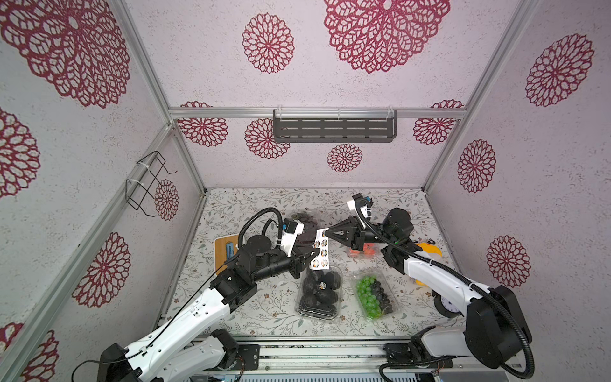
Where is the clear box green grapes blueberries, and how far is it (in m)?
(376, 298), 0.832 m
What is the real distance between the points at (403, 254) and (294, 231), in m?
0.287
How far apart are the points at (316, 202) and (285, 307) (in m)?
0.529
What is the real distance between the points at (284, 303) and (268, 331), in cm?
10.6
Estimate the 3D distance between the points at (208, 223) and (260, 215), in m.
0.702
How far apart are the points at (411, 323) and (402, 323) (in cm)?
3.1
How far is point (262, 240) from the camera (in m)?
0.542
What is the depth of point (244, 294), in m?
0.522
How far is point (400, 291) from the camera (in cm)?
89.8
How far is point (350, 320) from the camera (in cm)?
83.2
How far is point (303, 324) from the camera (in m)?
0.822
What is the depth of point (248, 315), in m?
0.840
